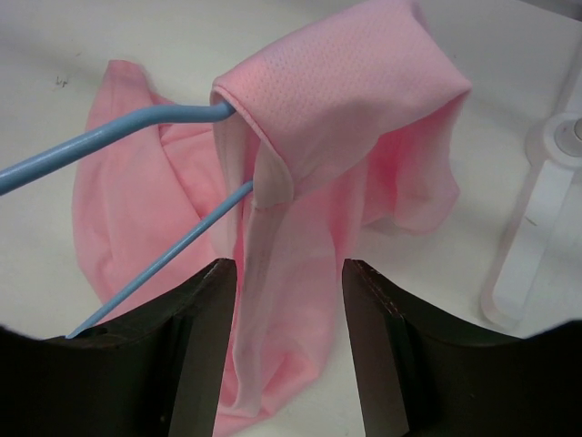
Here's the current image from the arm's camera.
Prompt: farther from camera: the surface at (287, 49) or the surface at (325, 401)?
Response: surface at (325, 401)

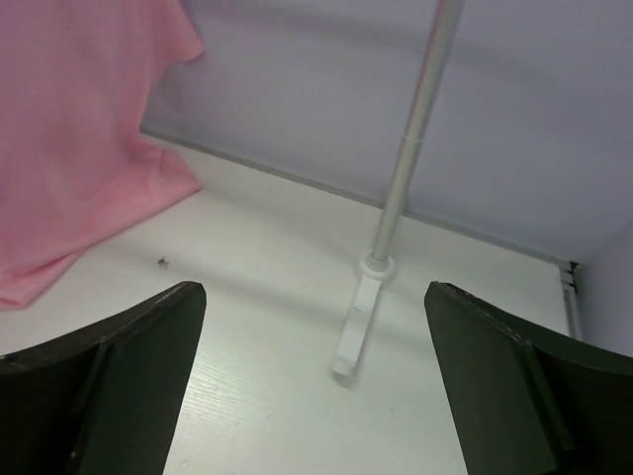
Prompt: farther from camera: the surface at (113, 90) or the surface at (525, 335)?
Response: surface at (113, 90)

